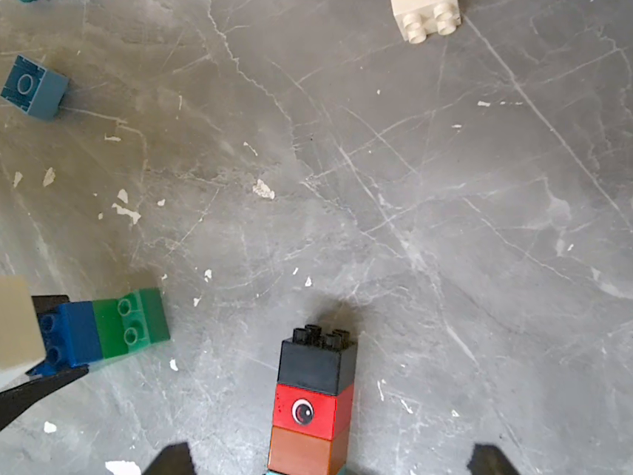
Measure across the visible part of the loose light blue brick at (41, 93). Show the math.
True span ≈ 4.1 cm
Edge pixels: (7, 77), (60, 102)
Span in the image = √((60 − 7)² + (102 − 77)²) = 59 px
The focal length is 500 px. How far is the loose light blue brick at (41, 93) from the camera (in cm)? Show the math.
Distance from the camera = focal length × true span ÷ span in the image = 500 × 4.1 ÷ 59 = 34.7 cm
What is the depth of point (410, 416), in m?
0.258
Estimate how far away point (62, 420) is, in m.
0.326
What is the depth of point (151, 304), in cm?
30.5
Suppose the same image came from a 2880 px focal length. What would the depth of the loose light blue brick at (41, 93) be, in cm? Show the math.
Distance from the camera = focal length × true span ÷ span in the image = 2880 × 4.1 ÷ 59 = 200.1 cm
